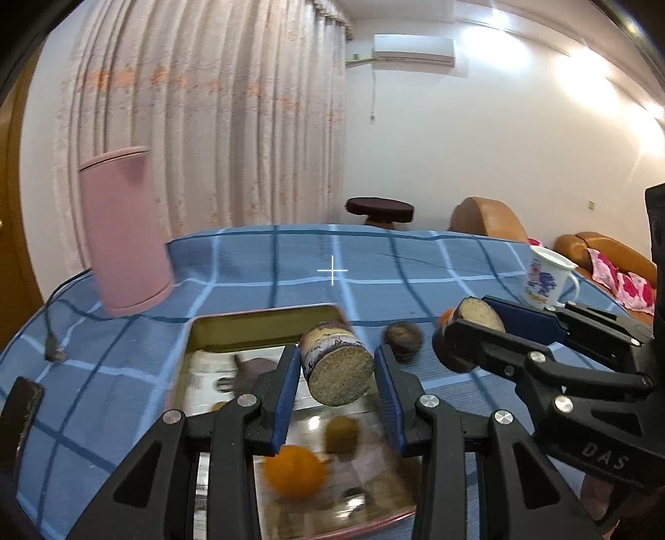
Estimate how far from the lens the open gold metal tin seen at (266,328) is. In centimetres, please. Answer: Depth: 24.7cm.
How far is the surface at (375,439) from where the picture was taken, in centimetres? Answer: That's 16.8cm.
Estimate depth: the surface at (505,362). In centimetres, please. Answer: Somewhere near 8.4cm.
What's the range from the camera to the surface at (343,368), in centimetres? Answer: It's 11.0cm away.
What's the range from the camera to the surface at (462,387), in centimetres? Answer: 21.4cm or so.
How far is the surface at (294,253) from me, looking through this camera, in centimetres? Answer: It's roughly 41.9cm from the lens.
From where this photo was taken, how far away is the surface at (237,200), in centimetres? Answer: Estimated at 132.6cm.
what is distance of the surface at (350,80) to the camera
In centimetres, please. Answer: 202.2cm from the camera.
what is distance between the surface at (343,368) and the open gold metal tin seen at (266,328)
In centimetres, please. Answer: I'd say 15.6cm.
